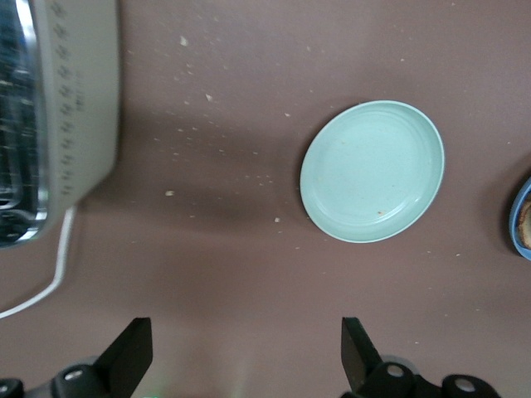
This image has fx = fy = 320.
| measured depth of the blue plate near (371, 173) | 0.444 meters |
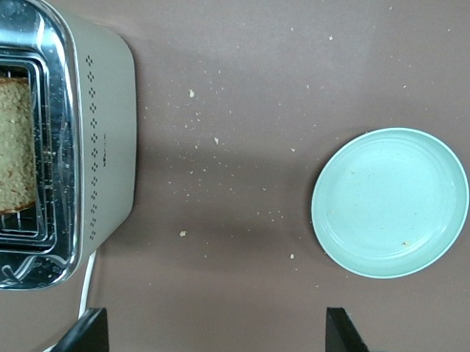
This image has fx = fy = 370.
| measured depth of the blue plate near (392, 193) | 0.478 meters |
